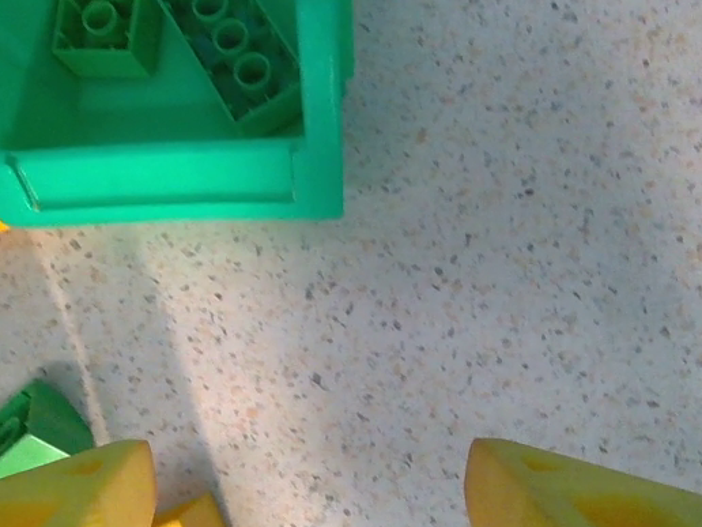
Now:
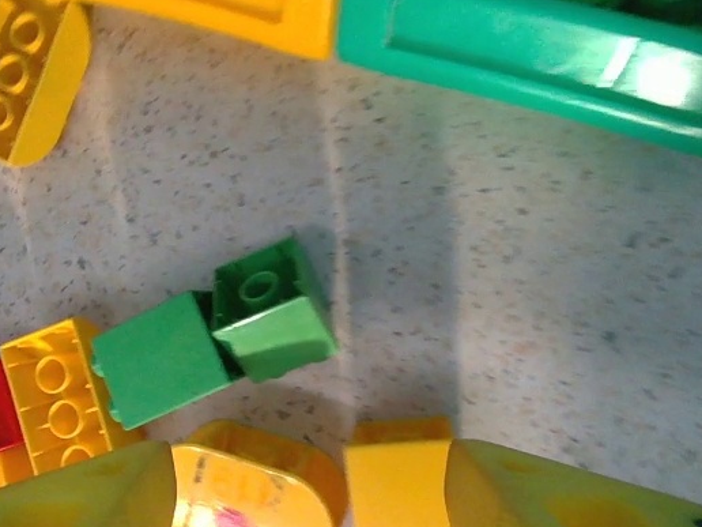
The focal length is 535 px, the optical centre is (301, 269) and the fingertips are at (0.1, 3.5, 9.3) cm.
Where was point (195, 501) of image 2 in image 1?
out of view
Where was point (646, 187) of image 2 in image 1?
[306, 245]
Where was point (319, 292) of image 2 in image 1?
[75, 418]
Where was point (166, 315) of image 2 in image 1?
out of view
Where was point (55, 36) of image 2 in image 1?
out of view
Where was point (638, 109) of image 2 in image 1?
[251, 201]
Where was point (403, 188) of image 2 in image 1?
[122, 306]
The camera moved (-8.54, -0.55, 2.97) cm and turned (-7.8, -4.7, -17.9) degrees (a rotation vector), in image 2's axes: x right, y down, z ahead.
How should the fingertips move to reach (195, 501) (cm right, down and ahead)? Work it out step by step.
In image 1: out of view, so can't triangulate
Estimated depth ≈ 16.1 cm
Right of the camera = (x − centre x) × depth / focal length = (195 − 301) × 16.1 / 535 = -3.2 cm
Down from the camera = (y − centre y) × depth / focal length = (501 − 269) × 16.1 / 535 = 7.0 cm
From the fingertips = (right, down, depth) − fingertips = (-3.2, 7.0, 16.1) − (0.1, 3.5, 9.3) = (-3.3, 3.5, 6.8) cm
Between the fingers? no
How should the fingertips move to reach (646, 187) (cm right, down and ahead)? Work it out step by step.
In image 1: (306, 245)
Lens distortion: small
Corrected for the turn = (306, 245) rotated by (7.8, 4.7, 17.9) degrees = (369, 182)
Parallax in x = 369 − 646 = -277 px
Pixels from centre = 369 − 301 = 68 px
Depth = (focal length × move right − pixels from centre × move ahead) / parallax = (535 × (-8.54) − 68 × 2.97) / (-277) = (-4568.9 − 201.96) / (-277) = -4770.86 / (-277) = 17.2 cm
Right of the camera ≈ 11.3 cm
Down from the camera ≈ -2.7 cm
From the fingertips = (right, down, depth) − fingertips = (11.3, -2.7, 17.2) − (0.1, 3.5, 9.3) = (11.2, -6.2, 7.9) cm
Between the fingers? no
